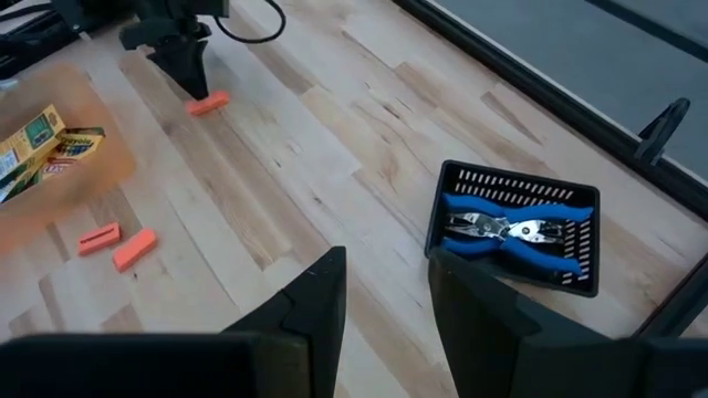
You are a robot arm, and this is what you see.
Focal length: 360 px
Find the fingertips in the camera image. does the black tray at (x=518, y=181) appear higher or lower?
In the camera image, the black tray at (x=518, y=181) appears higher than the fingertips.

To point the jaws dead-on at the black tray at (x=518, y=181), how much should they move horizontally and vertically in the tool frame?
Go 6 inches right and 2 inches down.

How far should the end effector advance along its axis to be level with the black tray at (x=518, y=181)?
10 inches along the approach axis.

